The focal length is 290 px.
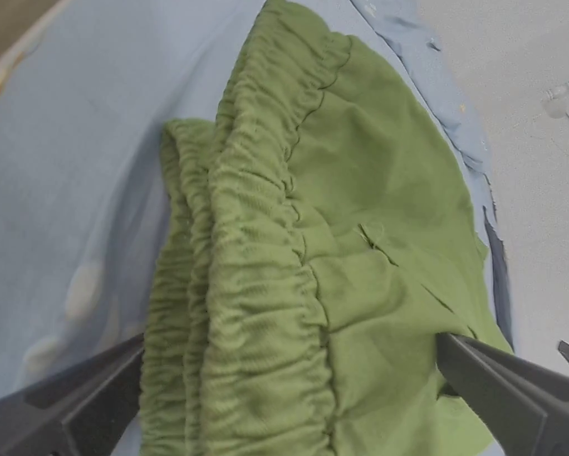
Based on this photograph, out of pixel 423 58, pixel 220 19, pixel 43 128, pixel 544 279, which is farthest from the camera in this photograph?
pixel 544 279

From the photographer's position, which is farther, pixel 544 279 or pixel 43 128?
pixel 544 279

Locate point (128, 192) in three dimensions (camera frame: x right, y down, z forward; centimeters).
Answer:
(-4.8, -1.0, 8.2)

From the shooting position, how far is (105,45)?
83mm

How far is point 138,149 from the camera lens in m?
0.09

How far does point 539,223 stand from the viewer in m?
0.80

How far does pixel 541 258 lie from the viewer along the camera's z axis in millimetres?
763

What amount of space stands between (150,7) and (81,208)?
0.10 metres

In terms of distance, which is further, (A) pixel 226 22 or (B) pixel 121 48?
(A) pixel 226 22

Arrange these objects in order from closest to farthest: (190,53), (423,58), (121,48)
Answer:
1. (121,48)
2. (190,53)
3. (423,58)

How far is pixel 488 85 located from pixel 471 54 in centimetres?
24.8

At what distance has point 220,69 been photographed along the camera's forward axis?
124mm

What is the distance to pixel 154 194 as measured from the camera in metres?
0.09

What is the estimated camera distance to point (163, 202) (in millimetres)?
91

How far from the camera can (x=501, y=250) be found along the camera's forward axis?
26.21 inches

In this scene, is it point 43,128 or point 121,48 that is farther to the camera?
point 121,48

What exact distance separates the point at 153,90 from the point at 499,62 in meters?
1.82

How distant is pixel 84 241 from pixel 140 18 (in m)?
0.09

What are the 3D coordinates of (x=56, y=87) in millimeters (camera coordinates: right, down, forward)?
(-71, -40, 69)

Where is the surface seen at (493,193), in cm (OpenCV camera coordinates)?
(84.0, -12.4, 98.8)

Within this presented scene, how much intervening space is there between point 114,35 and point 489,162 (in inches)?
38.51

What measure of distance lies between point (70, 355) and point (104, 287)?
0.02 m

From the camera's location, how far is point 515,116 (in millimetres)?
995
